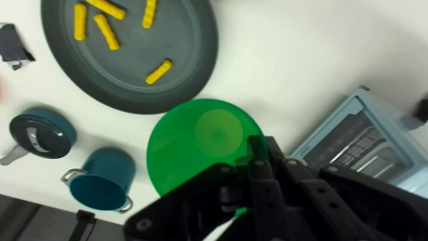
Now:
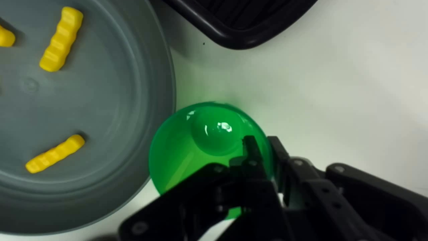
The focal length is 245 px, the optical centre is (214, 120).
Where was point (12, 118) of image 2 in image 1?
[132, 57]
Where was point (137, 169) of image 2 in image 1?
[202, 74]
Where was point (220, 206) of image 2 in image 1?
on the gripper
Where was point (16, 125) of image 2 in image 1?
[135, 60]
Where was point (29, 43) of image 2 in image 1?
[132, 13]
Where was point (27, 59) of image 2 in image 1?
[133, 23]
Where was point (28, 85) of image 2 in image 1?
[136, 37]
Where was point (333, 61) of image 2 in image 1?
out of view
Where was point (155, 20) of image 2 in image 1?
out of view
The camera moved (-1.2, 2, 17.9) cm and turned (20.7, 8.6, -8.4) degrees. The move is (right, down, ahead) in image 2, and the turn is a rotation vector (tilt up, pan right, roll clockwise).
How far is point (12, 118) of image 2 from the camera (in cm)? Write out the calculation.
Match in image 1: (132, 57)
Lens distortion: small
Without the rotation = (132, 57) rotated by (-20.7, -8.6, 8.4) degrees = (96, 131)
Parallax in x = 96 - 12 = 84 px
Pixels from centre = 96 - 214 = -118 px
Depth = (focal length · move right - pixels from centre · move ahead) / parallax = (245 · (-1.2) - (-118) · 17.9) / 84 = (-294 - (-2112.2)) / 84 = 1818.2 / 84 = 21.6 cm
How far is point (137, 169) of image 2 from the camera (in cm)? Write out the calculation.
Match in image 1: (202, 74)
Lens distortion: small
Without the rotation = (202, 74) rotated by (-20.7, -8.6, 8.4) degrees = (165, 159)
Parallax in x = 165 - 137 = 28 px
Pixels from centre = 165 - 214 = -49 px
Depth = (focal length · move right - pixels from centre · move ahead) / parallax = (245 · (-1.2) - (-49) · 17.9) / 28 = (-294 - (-877.1)) / 28 = 583.1 / 28 = 20.8 cm
